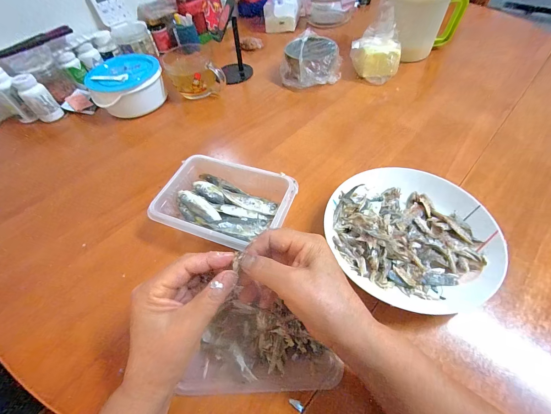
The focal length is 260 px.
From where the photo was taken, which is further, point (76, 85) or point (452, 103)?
point (76, 85)

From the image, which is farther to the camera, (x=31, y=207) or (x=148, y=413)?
(x=31, y=207)

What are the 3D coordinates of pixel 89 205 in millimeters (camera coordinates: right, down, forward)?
(-304, -3, 422)

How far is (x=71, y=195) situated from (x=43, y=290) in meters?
0.167

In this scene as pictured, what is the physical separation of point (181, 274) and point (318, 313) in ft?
0.403

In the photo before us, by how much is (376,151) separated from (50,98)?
0.700 m

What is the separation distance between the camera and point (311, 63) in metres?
0.561

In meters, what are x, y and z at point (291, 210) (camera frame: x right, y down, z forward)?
(0.024, 0.005, 0.392)

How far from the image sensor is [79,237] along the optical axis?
392 millimetres

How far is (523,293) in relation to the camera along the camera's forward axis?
0.981ft

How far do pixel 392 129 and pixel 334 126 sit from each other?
10.7 centimetres

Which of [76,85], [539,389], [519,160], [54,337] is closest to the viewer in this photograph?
[539,389]

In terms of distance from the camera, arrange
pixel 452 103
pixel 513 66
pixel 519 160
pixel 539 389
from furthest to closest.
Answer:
pixel 513 66, pixel 452 103, pixel 519 160, pixel 539 389

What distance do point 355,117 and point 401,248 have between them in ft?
0.992

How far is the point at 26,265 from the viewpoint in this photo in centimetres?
36.9

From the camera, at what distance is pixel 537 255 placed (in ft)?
1.066

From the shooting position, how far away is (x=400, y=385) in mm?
186

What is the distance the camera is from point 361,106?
0.540 m

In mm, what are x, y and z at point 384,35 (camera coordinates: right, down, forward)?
(242, -382, 576)

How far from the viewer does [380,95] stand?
56.1cm

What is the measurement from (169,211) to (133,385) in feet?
0.739

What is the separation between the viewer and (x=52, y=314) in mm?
326

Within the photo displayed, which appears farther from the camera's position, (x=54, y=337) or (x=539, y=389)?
(x=54, y=337)
